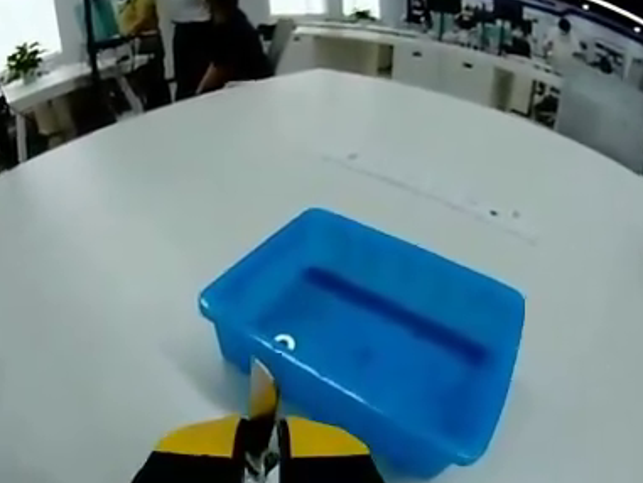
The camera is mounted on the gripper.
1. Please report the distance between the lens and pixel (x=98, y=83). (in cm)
139.4
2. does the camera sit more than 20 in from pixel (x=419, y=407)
Nope
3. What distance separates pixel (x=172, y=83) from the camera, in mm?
2424
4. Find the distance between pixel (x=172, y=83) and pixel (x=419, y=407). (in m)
2.862
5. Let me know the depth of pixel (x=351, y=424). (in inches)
6.5
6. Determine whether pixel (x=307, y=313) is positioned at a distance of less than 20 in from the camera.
Yep
